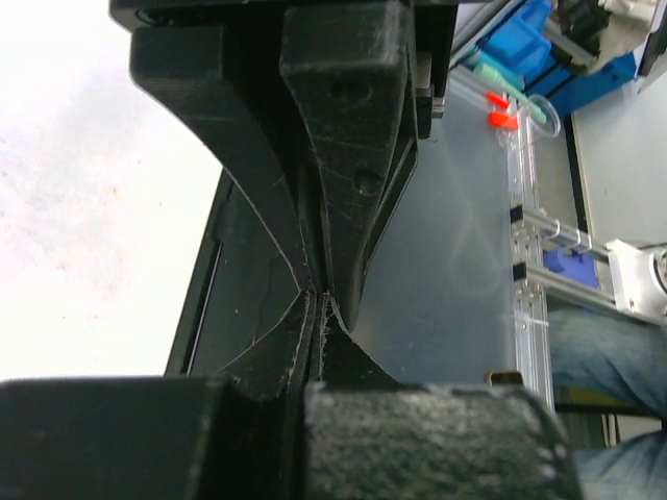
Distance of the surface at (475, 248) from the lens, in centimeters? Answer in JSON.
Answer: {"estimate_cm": 71.2}
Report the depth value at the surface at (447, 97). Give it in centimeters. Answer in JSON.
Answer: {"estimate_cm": 80.1}
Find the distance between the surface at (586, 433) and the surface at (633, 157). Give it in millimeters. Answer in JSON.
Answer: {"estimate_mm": 1477}
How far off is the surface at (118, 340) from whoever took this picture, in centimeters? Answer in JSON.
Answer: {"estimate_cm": 41.9}
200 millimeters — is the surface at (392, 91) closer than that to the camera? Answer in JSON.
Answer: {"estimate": true}
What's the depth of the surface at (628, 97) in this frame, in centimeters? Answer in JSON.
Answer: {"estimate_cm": 230.8}
